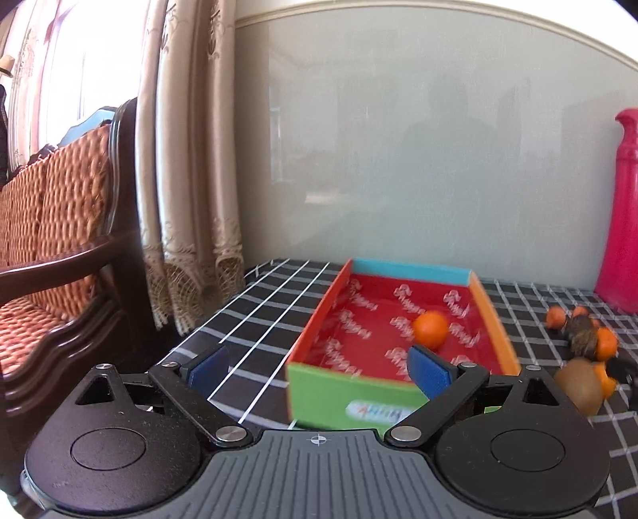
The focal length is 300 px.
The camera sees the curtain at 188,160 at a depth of 19 inches.
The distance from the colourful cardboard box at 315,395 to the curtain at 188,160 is 19 inches.
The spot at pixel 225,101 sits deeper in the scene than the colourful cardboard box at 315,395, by 11 inches.
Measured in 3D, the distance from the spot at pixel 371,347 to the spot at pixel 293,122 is 18 inches.
